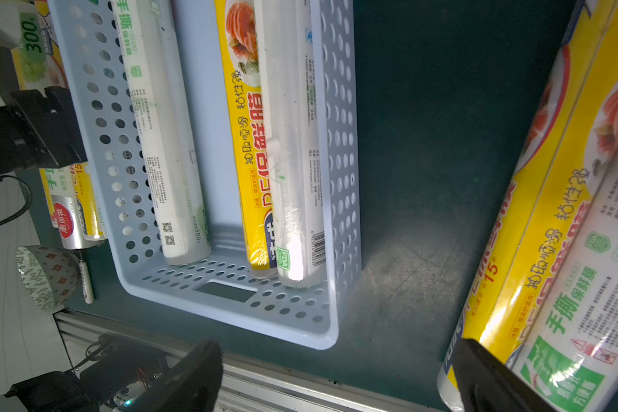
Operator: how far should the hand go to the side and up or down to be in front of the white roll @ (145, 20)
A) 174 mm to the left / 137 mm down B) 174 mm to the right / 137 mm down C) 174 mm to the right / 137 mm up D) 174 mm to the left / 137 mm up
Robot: D
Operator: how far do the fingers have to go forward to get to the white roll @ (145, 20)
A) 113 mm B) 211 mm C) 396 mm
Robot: B
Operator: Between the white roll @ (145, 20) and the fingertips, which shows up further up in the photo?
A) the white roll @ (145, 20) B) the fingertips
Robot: A
